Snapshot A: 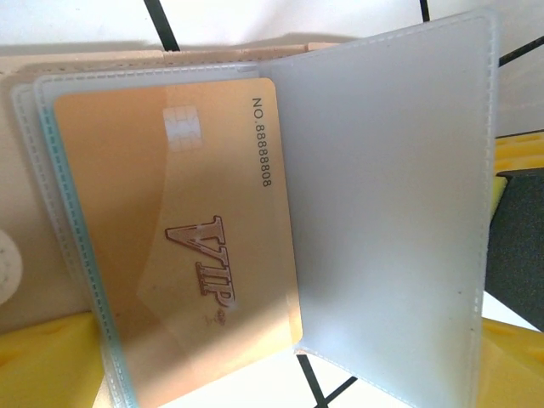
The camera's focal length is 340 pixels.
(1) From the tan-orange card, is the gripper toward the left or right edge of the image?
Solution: Right
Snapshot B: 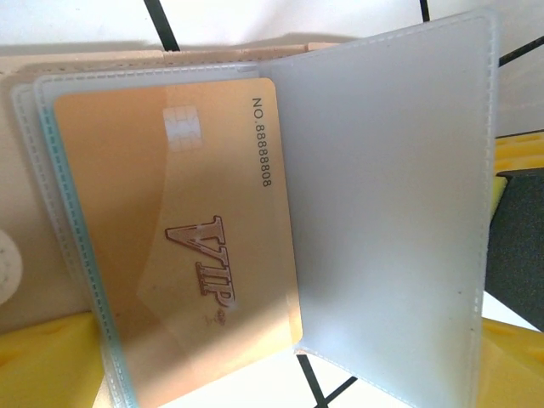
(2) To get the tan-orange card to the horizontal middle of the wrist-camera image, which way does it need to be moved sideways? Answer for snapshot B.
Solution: Right
